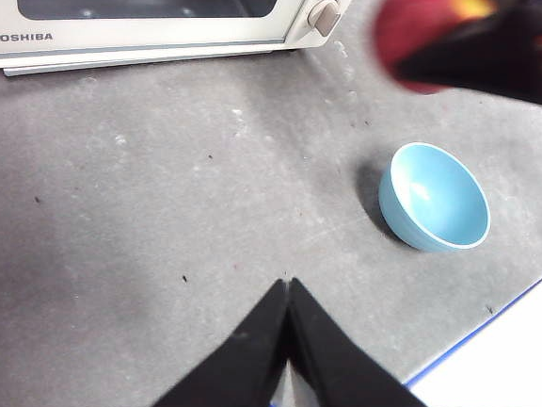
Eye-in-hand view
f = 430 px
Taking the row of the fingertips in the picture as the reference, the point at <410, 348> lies below it.
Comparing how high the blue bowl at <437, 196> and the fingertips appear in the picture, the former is higher.
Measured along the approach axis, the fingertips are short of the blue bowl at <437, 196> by 35.2 cm.
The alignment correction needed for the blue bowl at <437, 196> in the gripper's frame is 16.9 cm right and 11.1 cm down.
